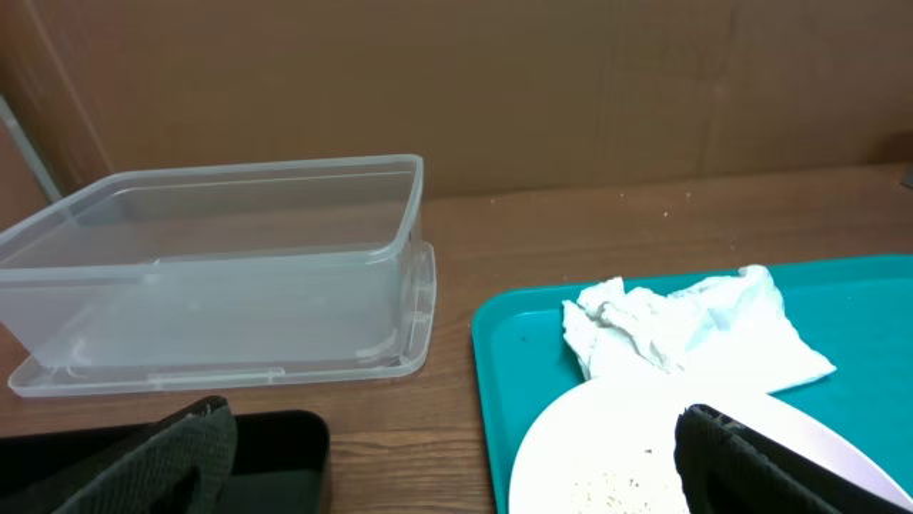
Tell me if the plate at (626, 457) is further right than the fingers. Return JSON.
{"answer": true}
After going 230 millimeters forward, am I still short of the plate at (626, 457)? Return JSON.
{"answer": false}
